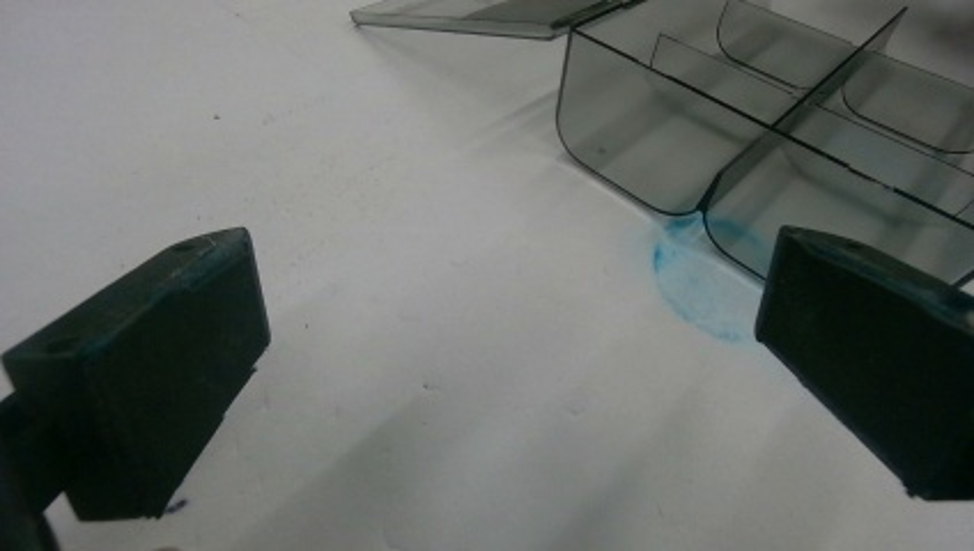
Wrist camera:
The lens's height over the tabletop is 11.7 centimeters.
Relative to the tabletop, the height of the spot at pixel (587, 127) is 1.8 centimeters.
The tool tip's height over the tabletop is 3.5 centimeters.
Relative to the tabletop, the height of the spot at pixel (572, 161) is 0.0 centimeters.
